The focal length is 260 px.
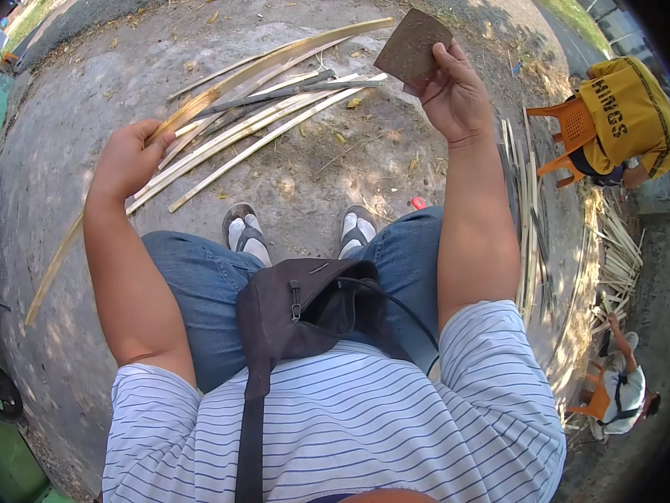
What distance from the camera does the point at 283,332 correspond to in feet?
0.851

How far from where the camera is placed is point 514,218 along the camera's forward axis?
815 mm

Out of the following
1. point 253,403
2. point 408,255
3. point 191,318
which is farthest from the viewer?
point 408,255

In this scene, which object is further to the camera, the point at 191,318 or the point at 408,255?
the point at 408,255

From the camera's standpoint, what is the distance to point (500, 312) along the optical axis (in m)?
0.249

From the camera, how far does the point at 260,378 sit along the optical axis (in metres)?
0.210

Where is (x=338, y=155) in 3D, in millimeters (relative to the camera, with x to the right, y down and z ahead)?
(14, -284, 727)

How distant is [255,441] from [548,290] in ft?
4.105

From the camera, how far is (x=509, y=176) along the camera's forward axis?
31.17 inches

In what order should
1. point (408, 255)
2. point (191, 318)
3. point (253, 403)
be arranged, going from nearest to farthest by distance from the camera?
point (253, 403), point (191, 318), point (408, 255)

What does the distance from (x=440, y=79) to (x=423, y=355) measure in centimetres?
40.1

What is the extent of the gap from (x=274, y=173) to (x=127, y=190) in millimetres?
520

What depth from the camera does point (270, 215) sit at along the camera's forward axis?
0.684m

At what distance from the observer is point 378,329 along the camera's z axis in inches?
13.82

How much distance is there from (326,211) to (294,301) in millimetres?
462

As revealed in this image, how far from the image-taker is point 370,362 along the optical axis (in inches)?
11.17

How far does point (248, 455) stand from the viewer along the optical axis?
5.80 inches

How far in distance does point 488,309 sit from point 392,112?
0.734 meters

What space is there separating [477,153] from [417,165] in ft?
1.781

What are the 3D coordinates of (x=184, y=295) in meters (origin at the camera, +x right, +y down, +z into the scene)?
(-0.190, 0.055, 0.284)

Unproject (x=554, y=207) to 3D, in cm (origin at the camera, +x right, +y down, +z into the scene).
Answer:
(101.5, -20.3, 84.6)
